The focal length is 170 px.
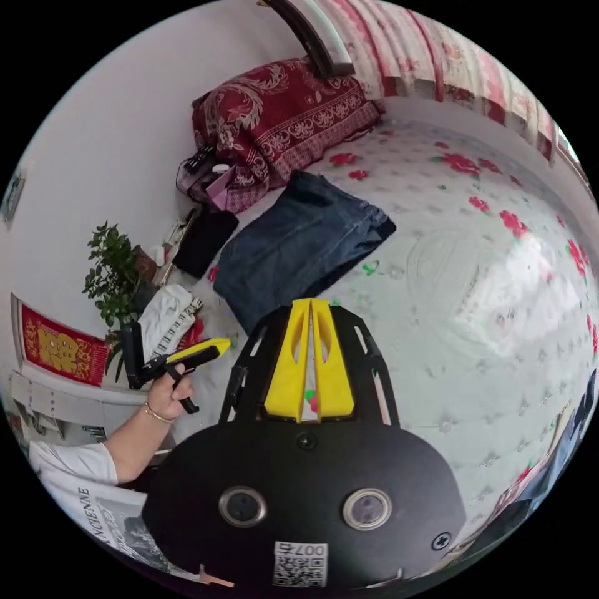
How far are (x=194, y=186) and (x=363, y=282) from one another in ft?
3.38

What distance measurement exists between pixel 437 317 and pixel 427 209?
388 millimetres

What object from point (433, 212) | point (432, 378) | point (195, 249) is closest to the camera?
point (432, 378)

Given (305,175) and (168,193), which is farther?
(168,193)

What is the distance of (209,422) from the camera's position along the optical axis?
456 millimetres

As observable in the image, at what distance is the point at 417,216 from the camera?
450 millimetres

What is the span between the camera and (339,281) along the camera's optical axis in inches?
18.63

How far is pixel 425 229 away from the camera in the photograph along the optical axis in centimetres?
42.5

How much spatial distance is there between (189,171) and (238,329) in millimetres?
991

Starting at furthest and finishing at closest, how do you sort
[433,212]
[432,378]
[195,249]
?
[195,249] > [433,212] > [432,378]

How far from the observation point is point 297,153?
28.17 inches

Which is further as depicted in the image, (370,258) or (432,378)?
(370,258)

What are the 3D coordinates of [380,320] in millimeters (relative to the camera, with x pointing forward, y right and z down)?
(393, 201, 35)

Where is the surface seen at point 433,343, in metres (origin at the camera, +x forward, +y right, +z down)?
(0.322, 0.310, 0.085)

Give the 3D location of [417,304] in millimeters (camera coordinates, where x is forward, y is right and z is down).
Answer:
(369, 293, -2)

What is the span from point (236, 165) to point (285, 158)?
0.25 metres

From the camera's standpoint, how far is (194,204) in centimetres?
104.1

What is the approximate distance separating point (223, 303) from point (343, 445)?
638 mm

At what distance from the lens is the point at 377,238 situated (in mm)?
438

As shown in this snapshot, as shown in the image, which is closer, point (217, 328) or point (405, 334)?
point (405, 334)

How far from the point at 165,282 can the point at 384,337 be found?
1160mm

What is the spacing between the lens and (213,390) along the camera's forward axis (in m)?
0.49

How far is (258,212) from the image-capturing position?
78.6cm
